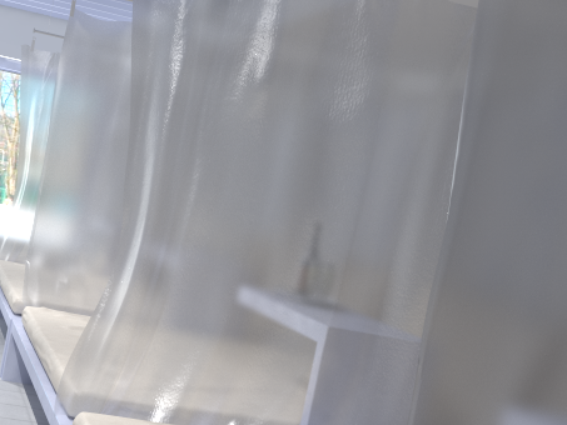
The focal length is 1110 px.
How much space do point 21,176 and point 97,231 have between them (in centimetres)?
230

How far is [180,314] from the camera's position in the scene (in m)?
3.42

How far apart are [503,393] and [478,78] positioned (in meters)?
0.35

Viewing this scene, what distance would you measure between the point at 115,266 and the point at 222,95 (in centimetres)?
62

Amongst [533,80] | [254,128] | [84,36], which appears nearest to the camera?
[533,80]

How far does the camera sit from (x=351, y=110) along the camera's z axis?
351 cm

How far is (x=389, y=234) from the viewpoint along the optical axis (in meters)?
3.65

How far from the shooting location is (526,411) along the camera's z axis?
127 cm

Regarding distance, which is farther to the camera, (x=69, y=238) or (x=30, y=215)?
(x=30, y=215)

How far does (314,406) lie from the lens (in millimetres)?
3531

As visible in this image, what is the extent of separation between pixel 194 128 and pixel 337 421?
41.8 inches

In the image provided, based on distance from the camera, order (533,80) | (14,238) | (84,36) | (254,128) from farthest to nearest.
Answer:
(14,238) → (84,36) → (254,128) → (533,80)

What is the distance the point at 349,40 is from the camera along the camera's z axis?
3516 mm

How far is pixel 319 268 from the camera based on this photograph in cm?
352

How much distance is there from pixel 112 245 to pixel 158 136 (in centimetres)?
229

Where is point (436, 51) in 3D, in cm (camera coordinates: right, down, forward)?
(48, -51, 363)

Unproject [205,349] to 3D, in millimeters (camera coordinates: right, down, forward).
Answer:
(-240, 423, 3406)

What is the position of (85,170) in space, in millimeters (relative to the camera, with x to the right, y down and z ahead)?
(-983, -209, 5479)

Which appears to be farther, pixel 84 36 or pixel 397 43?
pixel 84 36

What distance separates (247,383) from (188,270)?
1.37 ft

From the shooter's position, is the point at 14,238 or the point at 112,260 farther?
the point at 14,238

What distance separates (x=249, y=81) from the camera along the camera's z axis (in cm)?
340

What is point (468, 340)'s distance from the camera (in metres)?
1.24
